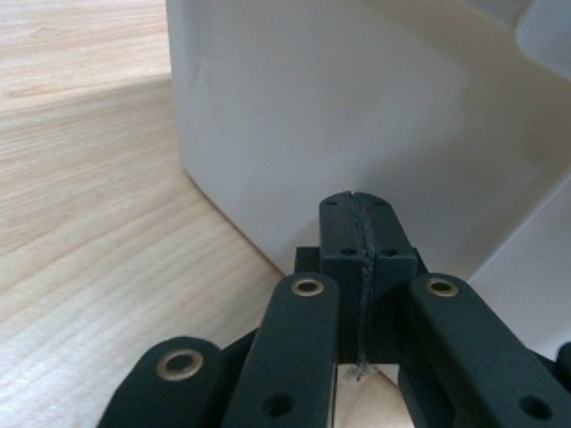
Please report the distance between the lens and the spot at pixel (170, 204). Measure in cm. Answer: Estimated at 17 cm.
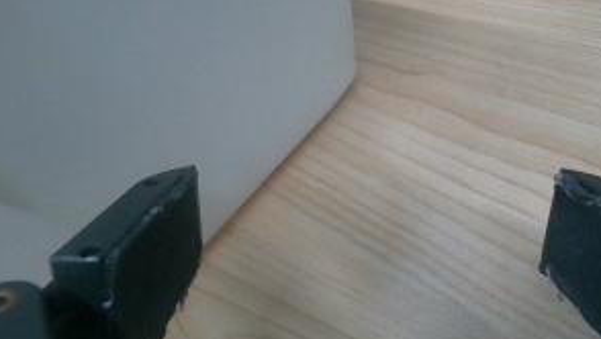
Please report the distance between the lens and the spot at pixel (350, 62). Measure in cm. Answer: Estimated at 18 cm.
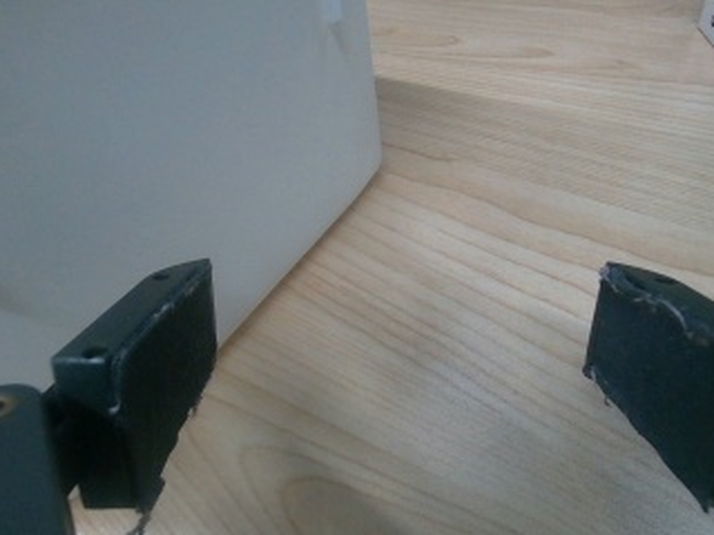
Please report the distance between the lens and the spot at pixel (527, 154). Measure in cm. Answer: Estimated at 19 cm.
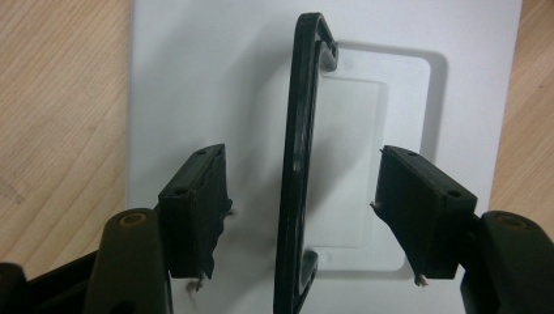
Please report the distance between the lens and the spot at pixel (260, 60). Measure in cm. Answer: Estimated at 13 cm.
